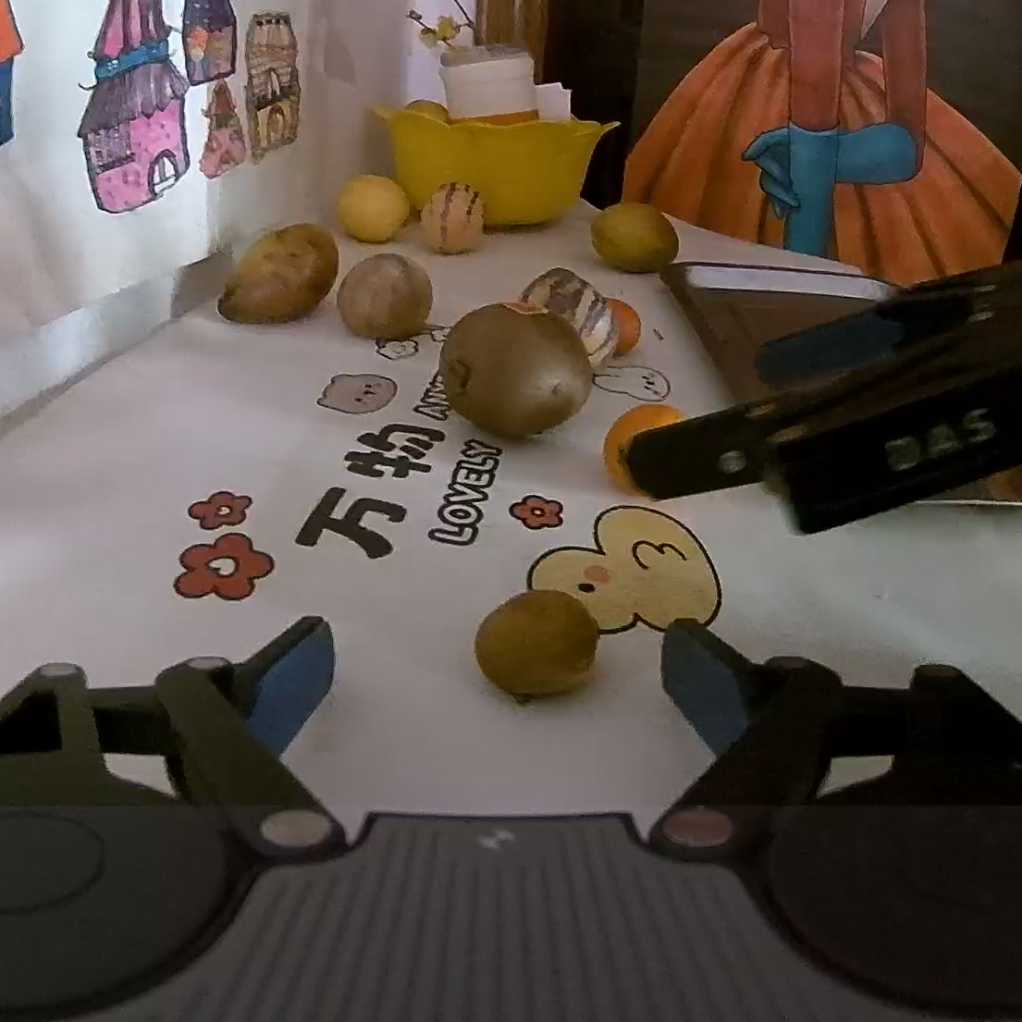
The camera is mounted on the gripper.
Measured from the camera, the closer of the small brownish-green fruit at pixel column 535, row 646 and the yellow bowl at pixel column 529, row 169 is the small brownish-green fruit.
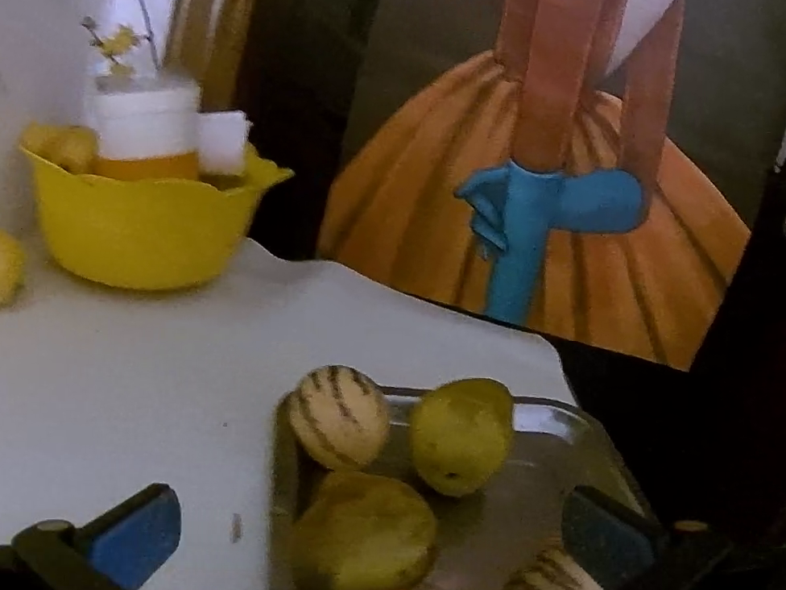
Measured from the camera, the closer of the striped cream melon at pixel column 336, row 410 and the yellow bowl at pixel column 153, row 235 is the striped cream melon.
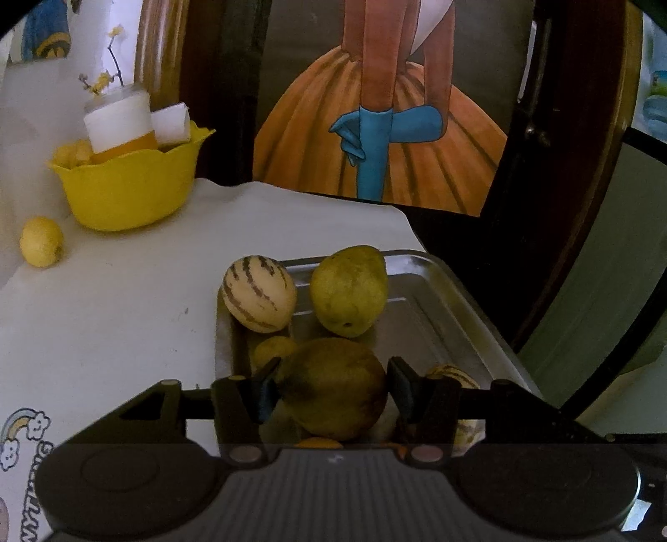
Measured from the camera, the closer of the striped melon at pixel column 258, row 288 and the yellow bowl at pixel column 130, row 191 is the striped melon.
